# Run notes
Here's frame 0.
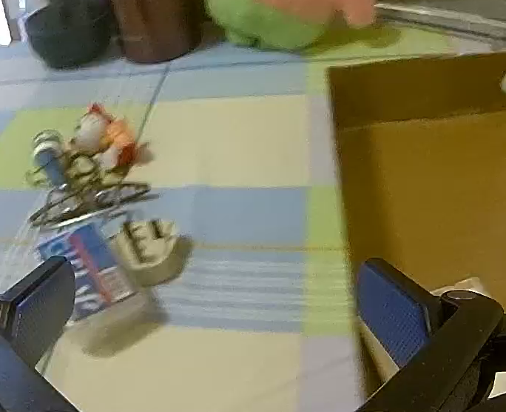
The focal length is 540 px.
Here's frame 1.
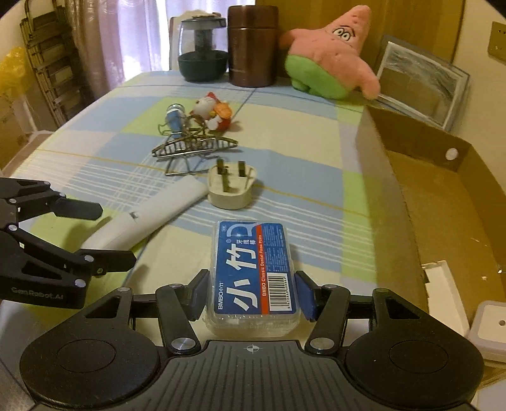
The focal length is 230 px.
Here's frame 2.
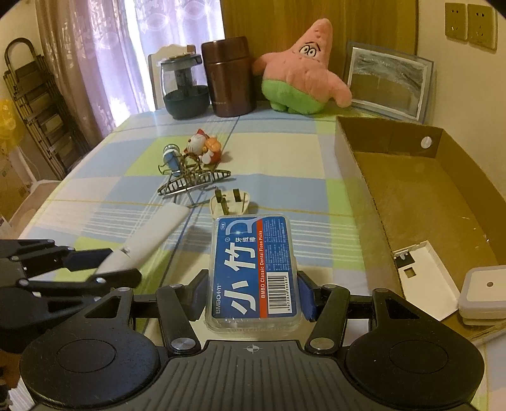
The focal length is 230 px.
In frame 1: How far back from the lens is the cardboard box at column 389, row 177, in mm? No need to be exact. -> Close to 177 mm.
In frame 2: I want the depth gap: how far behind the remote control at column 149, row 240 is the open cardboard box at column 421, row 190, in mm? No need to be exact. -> Roughly 71 mm farther from the camera.
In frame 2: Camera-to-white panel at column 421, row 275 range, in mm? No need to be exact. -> Roughly 193 mm.
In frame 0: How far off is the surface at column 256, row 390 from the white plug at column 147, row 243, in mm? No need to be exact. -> Around 141 mm.
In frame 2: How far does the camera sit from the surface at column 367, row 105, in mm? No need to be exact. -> The depth is 470 mm.
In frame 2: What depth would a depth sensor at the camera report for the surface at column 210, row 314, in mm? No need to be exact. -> Depth: 112 mm.
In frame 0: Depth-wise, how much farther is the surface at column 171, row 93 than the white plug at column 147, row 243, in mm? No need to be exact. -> The gap is 201 mm.
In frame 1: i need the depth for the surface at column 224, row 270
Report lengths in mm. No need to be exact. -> It's roughly 128 mm from the lens.
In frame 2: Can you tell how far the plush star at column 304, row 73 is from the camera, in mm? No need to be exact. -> Close to 408 mm.
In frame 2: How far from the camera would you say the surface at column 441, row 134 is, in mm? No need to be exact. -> Depth: 299 mm.
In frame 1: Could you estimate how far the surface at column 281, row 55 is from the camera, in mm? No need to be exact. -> About 442 mm from the camera.
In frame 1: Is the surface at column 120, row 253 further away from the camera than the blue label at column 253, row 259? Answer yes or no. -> Yes
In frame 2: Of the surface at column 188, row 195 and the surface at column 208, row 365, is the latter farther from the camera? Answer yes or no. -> No
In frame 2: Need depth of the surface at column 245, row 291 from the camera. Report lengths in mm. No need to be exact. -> It's about 119 mm away.
